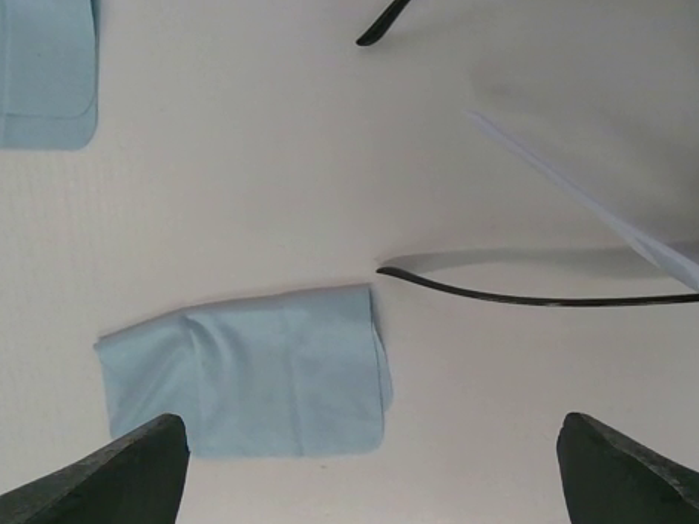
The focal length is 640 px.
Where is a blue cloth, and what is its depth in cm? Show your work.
Location: (261, 367)
Opposite edges: (233, 302), (255, 456)
Size in pixels = sqrt((255 - 233)^2 + (456 - 302)^2) = 156 px
Real size ≈ 7.1 cm
Depth = focal length * real size / size in pixels = 640 * 7.1 / 156 = 29.1 cm
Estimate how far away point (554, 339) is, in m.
0.265
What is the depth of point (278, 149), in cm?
28.0
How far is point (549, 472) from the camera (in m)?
0.270
